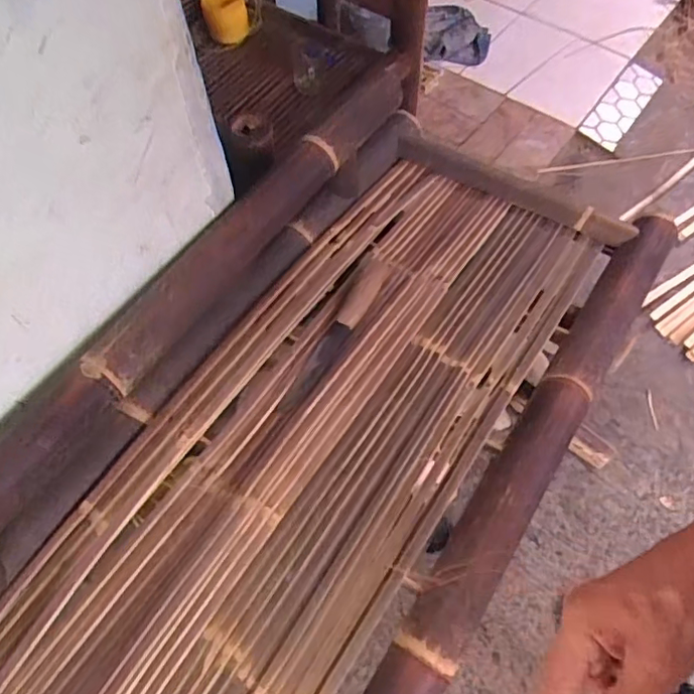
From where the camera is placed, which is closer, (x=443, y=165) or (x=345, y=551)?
(x=345, y=551)

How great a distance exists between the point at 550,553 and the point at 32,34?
3.733 feet

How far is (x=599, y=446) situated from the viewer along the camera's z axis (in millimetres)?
1232

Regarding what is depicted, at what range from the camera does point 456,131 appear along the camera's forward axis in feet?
5.382

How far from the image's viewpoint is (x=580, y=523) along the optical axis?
45.73 inches

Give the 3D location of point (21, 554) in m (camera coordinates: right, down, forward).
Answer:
(-0.429, 0.274, 0.792)

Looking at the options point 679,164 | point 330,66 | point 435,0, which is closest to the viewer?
point 330,66

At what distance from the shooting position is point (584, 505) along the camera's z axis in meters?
1.179

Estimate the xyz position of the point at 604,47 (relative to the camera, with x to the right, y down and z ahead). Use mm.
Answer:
(843, -977, 1875)

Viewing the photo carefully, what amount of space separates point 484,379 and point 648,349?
2.291 ft

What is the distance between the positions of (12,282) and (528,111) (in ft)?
4.916

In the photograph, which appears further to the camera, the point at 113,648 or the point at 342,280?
the point at 342,280

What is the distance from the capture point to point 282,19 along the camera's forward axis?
1311 millimetres

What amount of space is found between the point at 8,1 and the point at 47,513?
1.981 feet

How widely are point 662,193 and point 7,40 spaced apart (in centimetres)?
162.6

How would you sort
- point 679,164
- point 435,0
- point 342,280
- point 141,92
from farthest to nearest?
point 435,0 > point 679,164 > point 342,280 > point 141,92

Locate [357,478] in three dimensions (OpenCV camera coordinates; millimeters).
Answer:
(15, 185, 827)

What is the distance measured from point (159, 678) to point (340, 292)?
0.582 m

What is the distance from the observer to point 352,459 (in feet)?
2.749

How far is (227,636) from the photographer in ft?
2.425

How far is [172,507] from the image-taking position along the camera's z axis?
810 millimetres

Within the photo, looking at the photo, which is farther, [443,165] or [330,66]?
[330,66]

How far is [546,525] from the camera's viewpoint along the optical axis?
1166 mm
